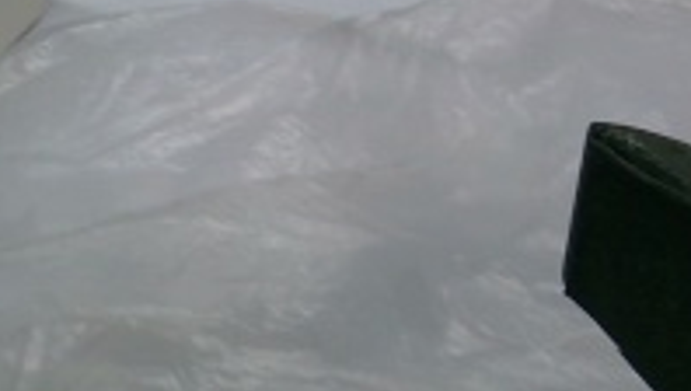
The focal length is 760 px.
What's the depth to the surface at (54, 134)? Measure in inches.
The surface at (54, 134) sits about 10.1 in away.
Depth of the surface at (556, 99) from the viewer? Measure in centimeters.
That's 27.2 cm.
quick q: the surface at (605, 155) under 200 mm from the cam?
yes
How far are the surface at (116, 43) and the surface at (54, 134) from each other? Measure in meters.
~0.053 m
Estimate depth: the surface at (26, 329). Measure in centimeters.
That's 19.9 cm.
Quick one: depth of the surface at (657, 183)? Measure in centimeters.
Around 8.8 cm.
